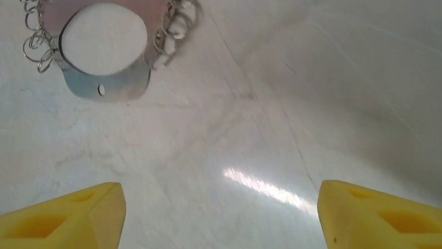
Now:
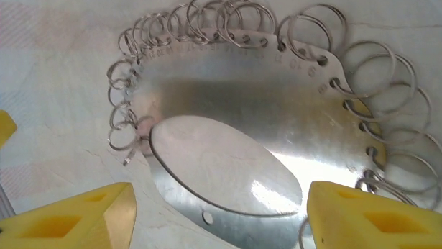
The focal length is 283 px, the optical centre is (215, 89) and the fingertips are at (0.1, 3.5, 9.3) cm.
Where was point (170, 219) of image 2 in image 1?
[80, 110]
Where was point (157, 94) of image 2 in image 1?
[59, 5]
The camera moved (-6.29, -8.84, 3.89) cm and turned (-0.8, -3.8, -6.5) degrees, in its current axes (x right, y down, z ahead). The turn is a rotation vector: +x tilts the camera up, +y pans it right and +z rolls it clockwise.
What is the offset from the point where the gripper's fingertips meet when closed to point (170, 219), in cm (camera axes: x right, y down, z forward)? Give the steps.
Match in image 1: (80, 110)
Lens distortion: small
Corrected for the turn = (80, 110) rotated by (0.8, 3.8, 6.5) degrees = (101, 92)
Shift in y = 92 - 219 = -127 px
Pixels from centre = 92 - 89 = 3 px
Depth = (focal length * move down - pixels from centre * move ahead) / shift = (283 * (-8.84) - 3 * 3.89) / (-127) = (-2501.72 - 11.67) / (-127) = -2513.39 / (-127) = 19.8 cm
Right of the camera = (x - centre x) * depth / focal length = (170 - 215) * 19.8 / 283 = -3.1 cm
Down from the camera = (y - centre y) * depth / focal length = (219 - 89) * 19.8 / 283 = 9.1 cm
Offset = (right, down, depth) - fingertips = (-3.1, 9.1, 19.8) - (0.1, 3.5, 9.3) = (-3.2, 5.6, 10.5) cm
Between the fingers? no
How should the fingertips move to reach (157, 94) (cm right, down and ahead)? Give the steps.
Match in image 1: (59, 5)
Lens distortion: small
Corrected for the turn = (59, 5) rotated by (0.8, 3.8, 6.5) degrees = (92, -12)
Shift in y = -12 - 94 = -106 px
Pixels from centre = -12 - 89 = -101 px
Depth = (focal length * move down - pixels from centre * move ahead) / shift = (283 * (-8.84) - (-101) * 3.89) / (-106) = (-2501.72 - (-392.89)) / (-106) = -2108.83 / (-106) = 19.9 cm
Right of the camera = (x - centre x) * depth / focal length = (157 - 215) * 19.9 / 283 = -4.1 cm
Down from the camera = (y - centre y) * depth / focal length = (94 - 89) * 19.9 / 283 = 0.4 cm
Offset = (right, down, depth) - fingertips = (-4.1, 0.4, 19.9) - (0.1, 3.5, 9.3) = (-4.2, -3.1, 10.6) cm
Between the fingers? no
